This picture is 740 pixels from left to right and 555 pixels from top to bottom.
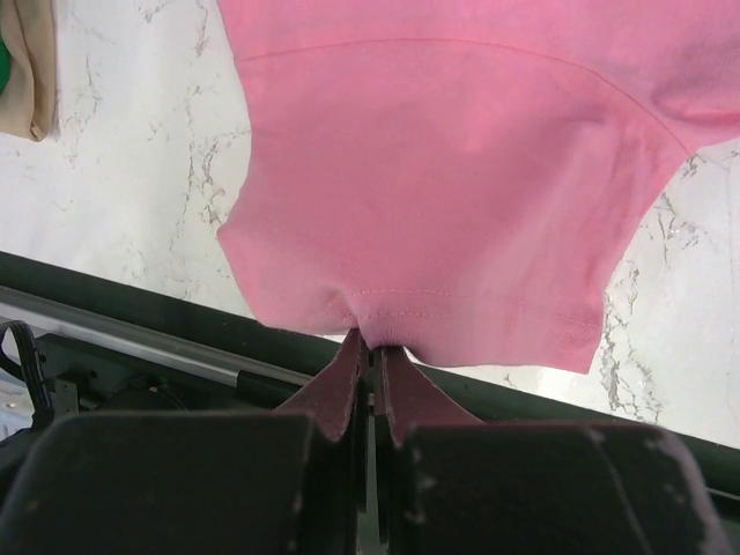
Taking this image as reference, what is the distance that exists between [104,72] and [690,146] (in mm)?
286

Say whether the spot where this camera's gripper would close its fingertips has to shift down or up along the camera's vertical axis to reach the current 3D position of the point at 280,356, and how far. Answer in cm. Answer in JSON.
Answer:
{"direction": "down", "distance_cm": 3.0}

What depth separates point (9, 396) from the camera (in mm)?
327

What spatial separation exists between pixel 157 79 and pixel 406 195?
0.488 ft

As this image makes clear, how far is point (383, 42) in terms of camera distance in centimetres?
20.0

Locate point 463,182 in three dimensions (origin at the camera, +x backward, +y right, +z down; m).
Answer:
(-0.197, 0.038, -0.042)

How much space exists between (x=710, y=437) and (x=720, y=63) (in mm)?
173

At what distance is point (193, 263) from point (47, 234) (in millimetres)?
104

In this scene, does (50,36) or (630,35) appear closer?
(630,35)

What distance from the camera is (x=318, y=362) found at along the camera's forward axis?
0.915 ft

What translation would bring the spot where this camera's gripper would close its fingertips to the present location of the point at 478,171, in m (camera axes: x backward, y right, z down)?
(-0.048, 0.046, -0.065)

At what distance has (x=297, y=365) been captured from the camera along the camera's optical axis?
0.28m

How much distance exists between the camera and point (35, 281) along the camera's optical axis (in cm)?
30.2

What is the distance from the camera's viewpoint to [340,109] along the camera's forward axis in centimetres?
21.2

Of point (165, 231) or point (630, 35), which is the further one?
point (165, 231)

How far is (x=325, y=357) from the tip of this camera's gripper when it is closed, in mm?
133

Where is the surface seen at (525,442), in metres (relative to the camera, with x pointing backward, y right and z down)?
(-0.033, 0.011, 0.012)

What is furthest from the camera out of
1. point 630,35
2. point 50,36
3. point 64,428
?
point 50,36

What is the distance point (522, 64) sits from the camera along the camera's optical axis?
190mm

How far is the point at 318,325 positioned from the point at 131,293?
0.18 m

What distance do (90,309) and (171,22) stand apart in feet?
0.62

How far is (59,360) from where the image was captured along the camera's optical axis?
29.6 cm

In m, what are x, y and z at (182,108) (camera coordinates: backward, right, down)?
(-0.237, -0.102, -0.090)

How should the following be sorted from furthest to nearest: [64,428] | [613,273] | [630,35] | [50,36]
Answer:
[50,36] → [613,273] → [630,35] → [64,428]

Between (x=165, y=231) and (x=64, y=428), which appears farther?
(x=165, y=231)

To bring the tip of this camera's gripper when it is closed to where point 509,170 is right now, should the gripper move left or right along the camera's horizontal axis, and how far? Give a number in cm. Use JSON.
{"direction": "right", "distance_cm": 5.9}

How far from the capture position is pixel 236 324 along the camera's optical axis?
0.28 meters
